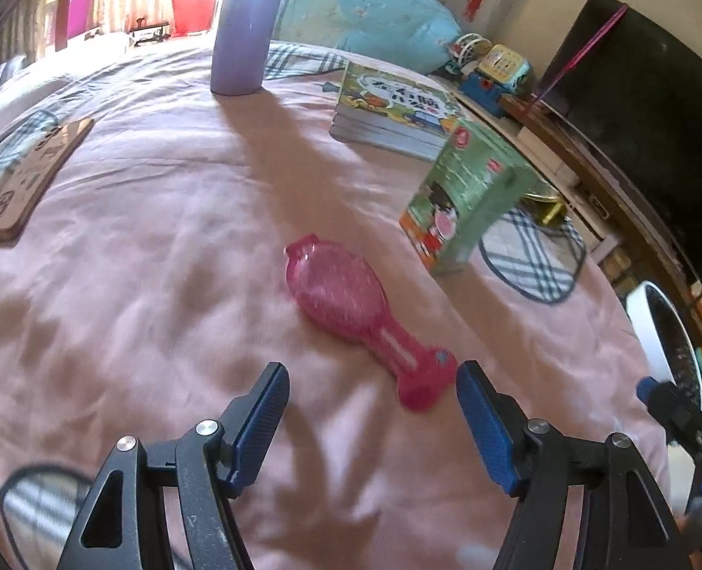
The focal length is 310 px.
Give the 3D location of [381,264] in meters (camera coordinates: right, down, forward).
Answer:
(0.018, -0.012, 0.175)

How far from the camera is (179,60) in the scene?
301mm

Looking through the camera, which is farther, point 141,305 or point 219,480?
point 141,305

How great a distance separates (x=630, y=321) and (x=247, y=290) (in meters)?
0.333

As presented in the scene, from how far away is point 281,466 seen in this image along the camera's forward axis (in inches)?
4.08

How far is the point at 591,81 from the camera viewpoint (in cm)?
71.7

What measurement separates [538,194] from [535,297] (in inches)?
4.69

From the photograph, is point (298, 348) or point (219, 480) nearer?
point (219, 480)

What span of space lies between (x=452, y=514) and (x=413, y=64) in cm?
157.0

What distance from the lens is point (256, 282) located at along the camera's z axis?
0.488 ft

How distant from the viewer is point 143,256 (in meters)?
0.138

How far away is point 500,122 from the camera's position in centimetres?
103.2

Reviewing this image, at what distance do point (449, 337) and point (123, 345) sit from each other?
0.164 metres

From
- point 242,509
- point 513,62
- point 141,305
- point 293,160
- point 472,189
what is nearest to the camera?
point 242,509

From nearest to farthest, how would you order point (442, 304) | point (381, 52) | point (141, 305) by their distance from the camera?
1. point (141, 305)
2. point (442, 304)
3. point (381, 52)

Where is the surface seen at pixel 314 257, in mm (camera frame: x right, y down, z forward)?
(-18, -14, 153)

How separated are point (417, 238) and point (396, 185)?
0.059m

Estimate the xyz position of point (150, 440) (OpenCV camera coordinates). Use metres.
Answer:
(-0.082, 0.062, 0.092)

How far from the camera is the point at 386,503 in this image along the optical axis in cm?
10.3

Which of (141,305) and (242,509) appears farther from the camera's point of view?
(141,305)

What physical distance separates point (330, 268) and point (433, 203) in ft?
0.246

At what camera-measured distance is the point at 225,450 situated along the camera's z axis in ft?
0.225

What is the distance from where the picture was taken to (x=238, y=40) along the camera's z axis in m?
0.210
